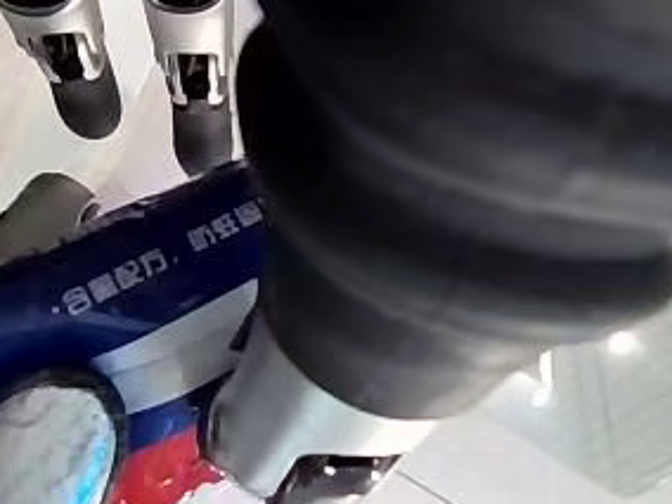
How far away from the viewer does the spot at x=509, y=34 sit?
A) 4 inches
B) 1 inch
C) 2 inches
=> C)
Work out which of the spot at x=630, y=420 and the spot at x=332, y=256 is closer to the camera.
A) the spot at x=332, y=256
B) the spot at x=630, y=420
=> A)
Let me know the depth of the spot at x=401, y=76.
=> 2 inches
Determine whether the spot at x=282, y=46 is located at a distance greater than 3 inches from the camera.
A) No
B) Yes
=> A)
